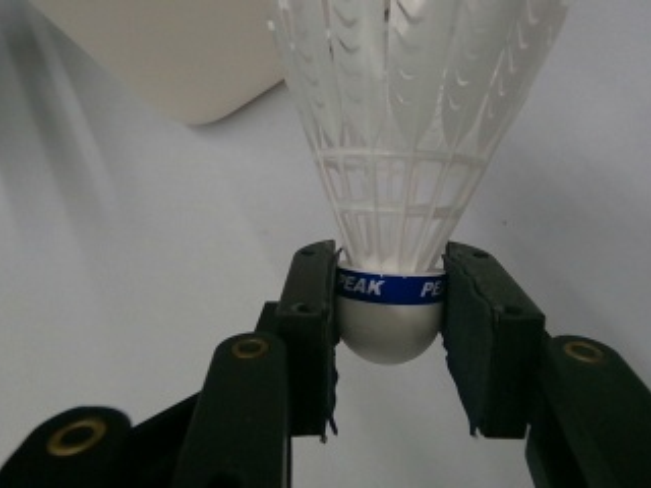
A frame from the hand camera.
pixel (194, 299)/pixel (529, 314) closer to camera = Pixel (529, 314)
pixel (352, 173)/pixel (344, 352) closer to camera = Pixel (352, 173)
pixel (584, 131)/pixel (23, 354) closer to camera = Pixel (584, 131)
Euclidean pixel (257, 238)–pixel (584, 131) = 15.0cm
range to pixel (257, 238) = 20.6cm
straight-line distance pixel (344, 352) to pixel (529, 314) = 11.7cm
